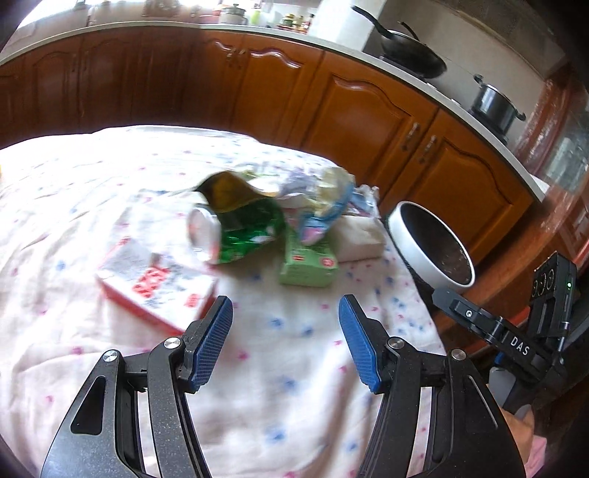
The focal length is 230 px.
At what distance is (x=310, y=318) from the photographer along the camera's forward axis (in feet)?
0.626

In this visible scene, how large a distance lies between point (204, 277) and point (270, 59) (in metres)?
1.013

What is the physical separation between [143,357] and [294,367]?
11.9cm

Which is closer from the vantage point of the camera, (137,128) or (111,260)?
(111,260)

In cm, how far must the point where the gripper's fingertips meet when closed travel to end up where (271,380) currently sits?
6.8

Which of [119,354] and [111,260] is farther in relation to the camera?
[111,260]

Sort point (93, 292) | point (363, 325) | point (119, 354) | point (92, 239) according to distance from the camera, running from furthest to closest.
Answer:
point (92, 239)
point (93, 292)
point (363, 325)
point (119, 354)

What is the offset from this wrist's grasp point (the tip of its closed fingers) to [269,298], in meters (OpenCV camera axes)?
(-0.012, 0.014, 0.063)

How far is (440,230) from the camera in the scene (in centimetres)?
40.4

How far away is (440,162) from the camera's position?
581 millimetres

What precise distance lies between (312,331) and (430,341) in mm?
154

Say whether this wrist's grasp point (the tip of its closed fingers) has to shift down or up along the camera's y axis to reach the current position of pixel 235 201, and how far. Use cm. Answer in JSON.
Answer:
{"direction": "up", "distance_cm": 6.9}

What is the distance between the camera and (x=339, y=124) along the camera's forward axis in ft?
2.436

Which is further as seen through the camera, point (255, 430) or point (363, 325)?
point (255, 430)

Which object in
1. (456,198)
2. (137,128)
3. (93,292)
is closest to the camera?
(93,292)

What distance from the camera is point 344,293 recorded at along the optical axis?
220 millimetres

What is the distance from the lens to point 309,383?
0.489 feet

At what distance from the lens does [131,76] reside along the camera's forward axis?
2.617 feet

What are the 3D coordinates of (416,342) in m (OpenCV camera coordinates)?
(0.146, 0.110, 0.199)

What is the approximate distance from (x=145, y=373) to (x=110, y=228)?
0.178 metres

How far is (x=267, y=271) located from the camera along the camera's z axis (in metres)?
0.211

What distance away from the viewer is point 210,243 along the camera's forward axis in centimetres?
17.9

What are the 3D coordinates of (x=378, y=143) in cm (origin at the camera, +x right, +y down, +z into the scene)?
(33.2, -34.3, 68.8)

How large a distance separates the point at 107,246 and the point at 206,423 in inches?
6.73

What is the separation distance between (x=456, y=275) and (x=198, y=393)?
0.466 m

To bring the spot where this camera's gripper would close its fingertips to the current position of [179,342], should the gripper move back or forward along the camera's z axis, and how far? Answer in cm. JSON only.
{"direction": "back", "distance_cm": 5.6}

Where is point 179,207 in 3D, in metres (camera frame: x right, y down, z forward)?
(-0.112, -0.037, 0.227)
